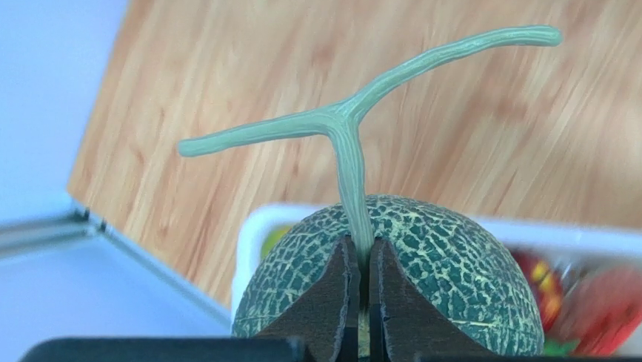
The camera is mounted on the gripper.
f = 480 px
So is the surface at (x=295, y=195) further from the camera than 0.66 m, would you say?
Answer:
no
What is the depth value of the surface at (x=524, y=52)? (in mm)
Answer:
391 mm
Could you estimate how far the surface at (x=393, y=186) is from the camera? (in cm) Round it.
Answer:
45 cm
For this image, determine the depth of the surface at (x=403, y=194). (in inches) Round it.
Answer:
17 in
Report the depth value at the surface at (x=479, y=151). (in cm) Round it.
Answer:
41 cm
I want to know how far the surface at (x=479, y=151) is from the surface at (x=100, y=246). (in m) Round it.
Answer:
0.48 m
